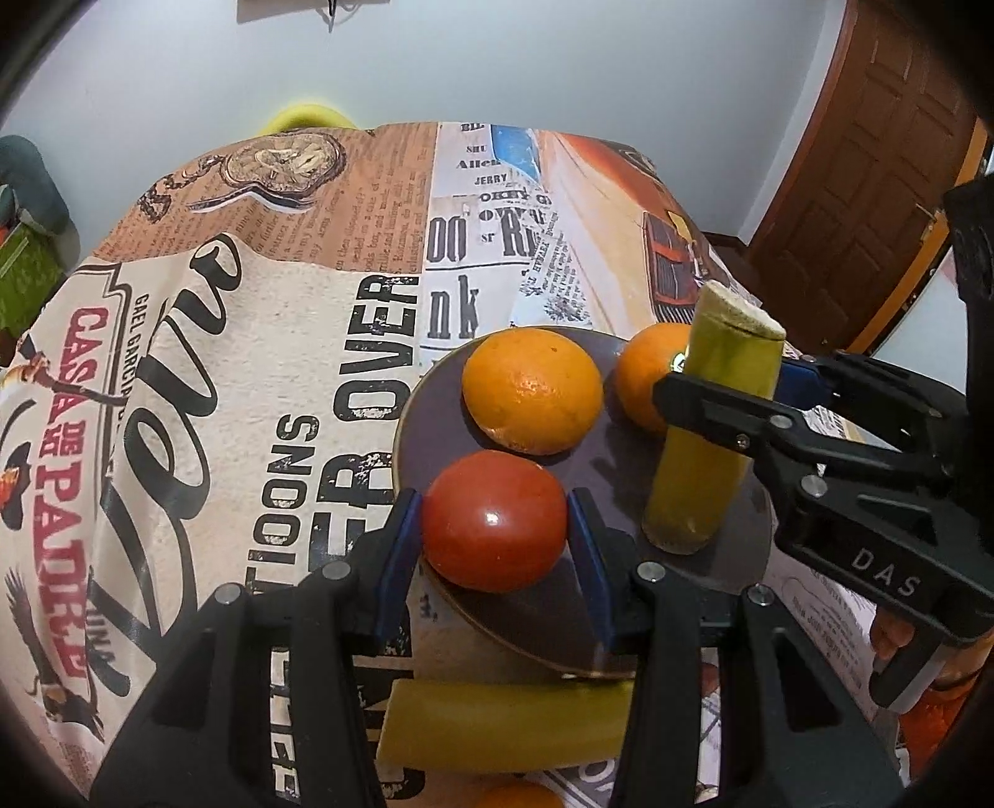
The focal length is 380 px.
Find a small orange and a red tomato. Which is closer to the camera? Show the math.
Small orange: pixel (533, 391), depth ≈ 15.5 cm
Red tomato: pixel (495, 509), depth ≈ 10.3 cm
Comparison: 10.3 < 15.5
Closer: red tomato
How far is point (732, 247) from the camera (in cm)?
174.9
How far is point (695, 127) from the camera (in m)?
1.099
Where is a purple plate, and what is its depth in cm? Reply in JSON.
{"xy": [540, 621], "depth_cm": 12.1}
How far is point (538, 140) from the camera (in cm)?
35.9
